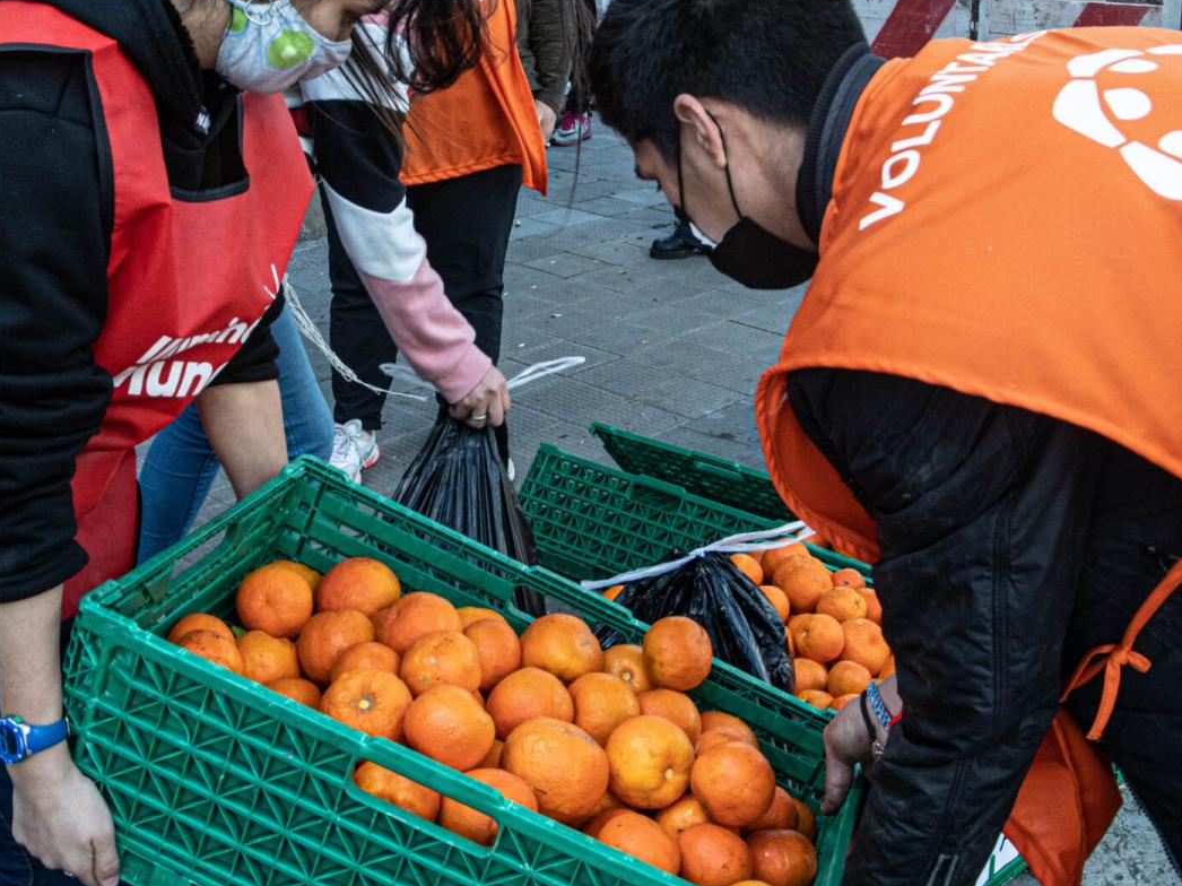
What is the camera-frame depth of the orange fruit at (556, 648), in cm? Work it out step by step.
Opposite edges: (521, 650), (603, 650)
Physical size parallel to the image plane ~ 10.6 cm
Apparent size = 603 - 521 = 82 px
Focal length ~ 1570 px
Distance = focal length * physical size / apparent size = 1570 * 10.6 / 82 = 203.0 cm
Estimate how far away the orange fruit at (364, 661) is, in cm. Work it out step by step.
Opposite edges: (330, 665), (400, 656)
Physical size parallel to the image plane ~ 8.6 cm
Apparent size = sqrt((400 - 330)**2 + (665 - 656)**2) = 71 px
Distance = focal length * physical size / apparent size = 1570 * 8.6 / 71 = 190.2 cm
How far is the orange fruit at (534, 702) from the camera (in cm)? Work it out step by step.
Opposite edges: (486, 708), (567, 689)
Physical size parallel to the image plane ~ 10.2 cm
Apparent size = sqrt((567 - 486)**2 + (708 - 689)**2) = 83 px
Distance = focal length * physical size / apparent size = 1570 * 10.2 / 83 = 192.9 cm
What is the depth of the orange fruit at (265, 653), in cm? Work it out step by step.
Opposite edges: (241, 656), (297, 656)
Physical size parallel to the image plane ~ 6.8 cm
Apparent size = 297 - 241 = 56 px
Distance = focal length * physical size / apparent size = 1570 * 6.8 / 56 = 190.6 cm
